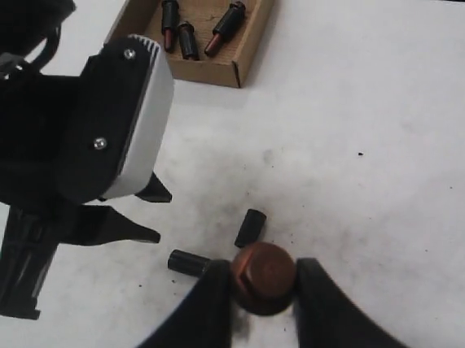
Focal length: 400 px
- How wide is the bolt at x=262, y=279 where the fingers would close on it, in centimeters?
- Around 1.7 cm
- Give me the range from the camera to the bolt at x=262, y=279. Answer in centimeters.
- Around 10.5 cm
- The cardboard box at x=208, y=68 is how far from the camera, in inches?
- Around 16.0 in
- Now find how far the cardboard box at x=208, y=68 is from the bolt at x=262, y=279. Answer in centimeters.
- Around 33.6 cm
